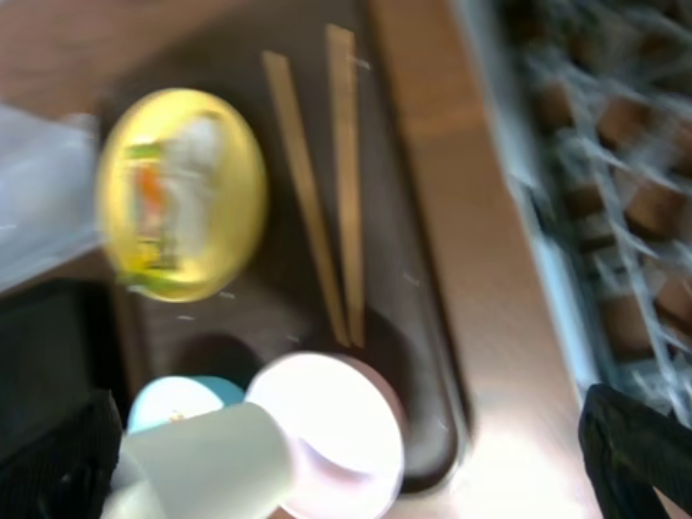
The spot at pixel column 72, row 127 is at a depth of 19 in.
From the spot at pixel column 289, row 366 to the spot at pixel column 627, row 111 it is 10 in.
The distance of the spot at pixel column 72, row 127 from the spot at pixel column 411, row 46 is about 14 in.
The spot at pixel column 388, row 77 sits 13 in from the camera.
The distance from the camera to the spot at pixel column 627, row 111 comes out to 11 in.
The spot at pixel column 263, row 335 is at a depth of 15 in.
In this image, the depth of the spot at pixel column 289, row 366 is roughly 13 in.
